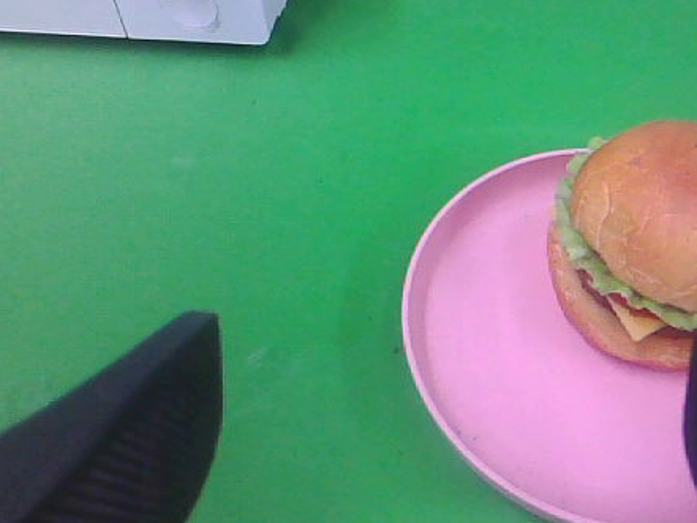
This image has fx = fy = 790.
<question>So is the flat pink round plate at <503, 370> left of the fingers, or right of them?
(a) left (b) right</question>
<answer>(b)</answer>
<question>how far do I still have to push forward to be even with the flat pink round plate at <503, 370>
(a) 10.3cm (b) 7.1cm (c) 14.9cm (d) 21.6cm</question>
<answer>(d)</answer>
